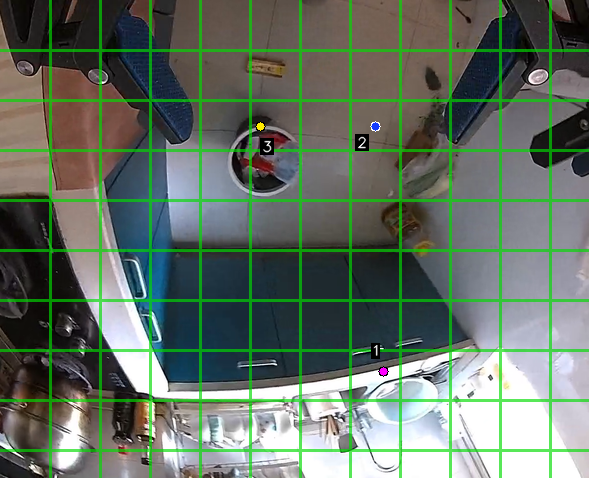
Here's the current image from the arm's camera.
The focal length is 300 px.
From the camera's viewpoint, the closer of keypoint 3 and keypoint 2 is keypoint 3.
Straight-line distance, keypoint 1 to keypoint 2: one hundred two centimetres.
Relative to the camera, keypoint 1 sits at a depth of one hundred four centimetres.
